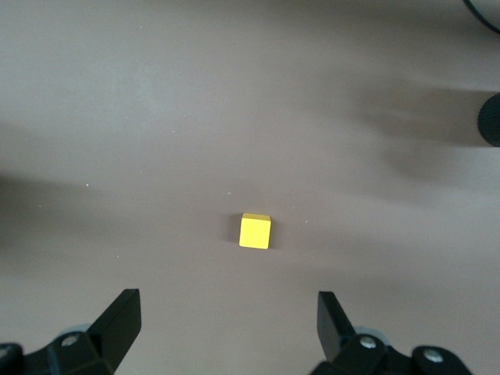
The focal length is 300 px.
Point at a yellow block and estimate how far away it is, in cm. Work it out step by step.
Position in the image: (255, 226)
Endpoints: (240, 229), (270, 232)
Size in the image = √((270 − 240)² + (232 − 229)²) = 30 px
Physical size ≈ 5.0 cm
Depth = focal length × physical size ÷ size in the image = 300 × 5.0 ÷ 30 = 50.0 cm
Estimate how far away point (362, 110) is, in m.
0.53
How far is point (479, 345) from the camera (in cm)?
57.2
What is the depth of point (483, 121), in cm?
50.8
